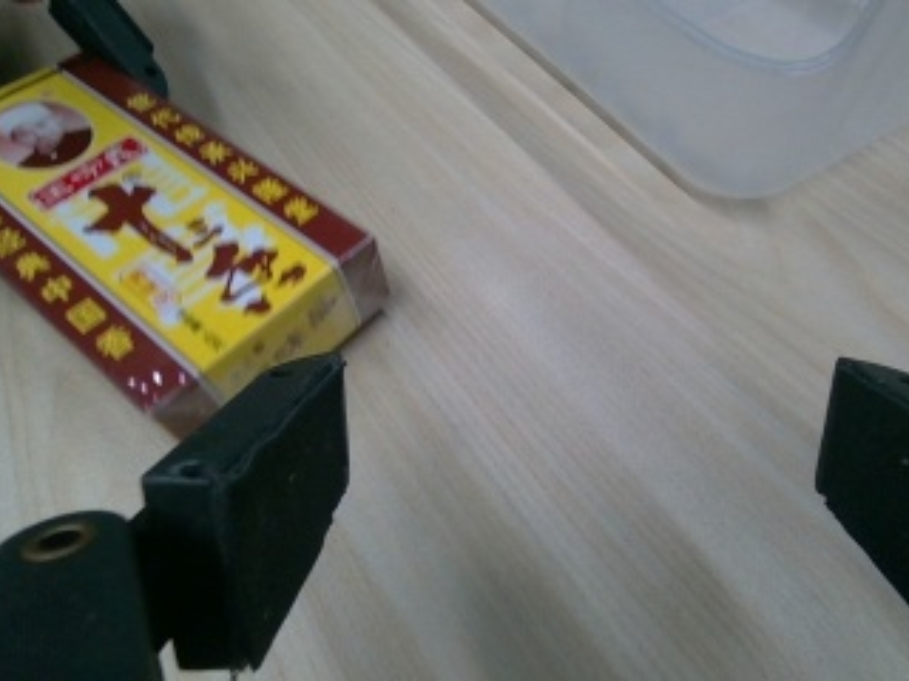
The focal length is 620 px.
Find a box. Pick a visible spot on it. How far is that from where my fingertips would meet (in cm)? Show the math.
Where the fingertips would meet: pixel (570, 376), depth ~ 11.2 cm
Box: pixel (194, 270), depth ~ 13.9 cm
Ahead = object depth - fingertip depth = 13.9 - 11.2 = 2.7 cm
Right of the fingertips ~ -8.3 cm
Down from the fingertips ~ -2.2 cm
Straight-line distance = sqrt(ahead**2 + right**2 + down**2) = sqrt(2.7**2 + (-8.3)**2 + (-2.2)**2) = 9.0 cm
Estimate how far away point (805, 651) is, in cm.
11.9
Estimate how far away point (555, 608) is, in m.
0.124
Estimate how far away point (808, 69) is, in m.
0.133
